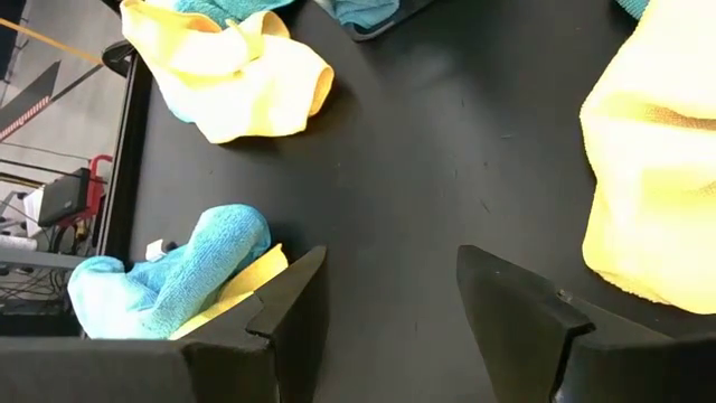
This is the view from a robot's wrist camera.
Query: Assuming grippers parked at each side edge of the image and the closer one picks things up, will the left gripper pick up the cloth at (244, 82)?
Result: Yes
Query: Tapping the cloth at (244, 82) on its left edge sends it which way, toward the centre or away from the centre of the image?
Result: Toward the centre
